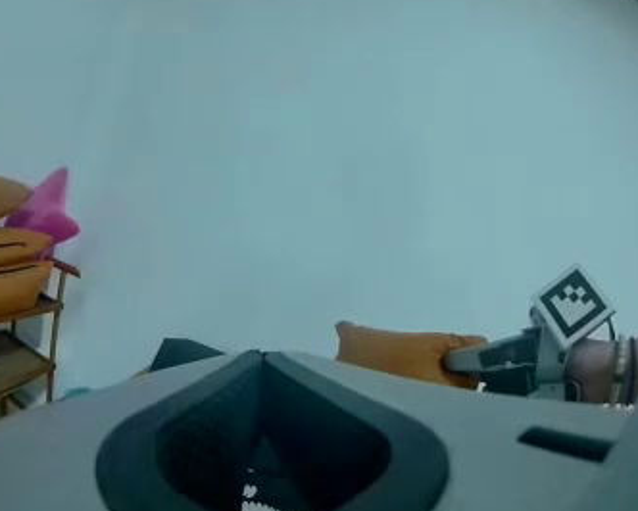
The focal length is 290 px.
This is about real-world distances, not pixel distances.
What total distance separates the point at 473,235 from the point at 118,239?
1.15m

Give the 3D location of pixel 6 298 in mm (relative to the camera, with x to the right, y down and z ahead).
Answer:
(-700, 133, 434)

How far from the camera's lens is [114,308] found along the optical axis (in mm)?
849

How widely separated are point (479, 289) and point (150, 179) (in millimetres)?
1098

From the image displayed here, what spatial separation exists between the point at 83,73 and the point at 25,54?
9.73 inches

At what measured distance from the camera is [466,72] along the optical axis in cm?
83.6

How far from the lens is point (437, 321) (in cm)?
86.1

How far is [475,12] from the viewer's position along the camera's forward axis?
826 mm

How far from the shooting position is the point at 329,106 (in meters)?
0.83

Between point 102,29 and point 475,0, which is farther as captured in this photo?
point 475,0

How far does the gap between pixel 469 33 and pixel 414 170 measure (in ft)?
1.91

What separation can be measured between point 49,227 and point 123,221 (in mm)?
263

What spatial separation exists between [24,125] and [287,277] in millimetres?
977

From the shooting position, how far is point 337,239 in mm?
850

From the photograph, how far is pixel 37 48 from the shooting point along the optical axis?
19.04 inches

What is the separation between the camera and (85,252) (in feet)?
2.76

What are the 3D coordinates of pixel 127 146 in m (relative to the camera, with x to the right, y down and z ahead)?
(-0.667, -0.376, 0.828)

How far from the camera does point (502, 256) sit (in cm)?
85.8

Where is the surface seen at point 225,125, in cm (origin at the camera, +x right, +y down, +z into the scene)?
(-28.9, -41.6, 83.1)

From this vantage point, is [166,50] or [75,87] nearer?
[75,87]
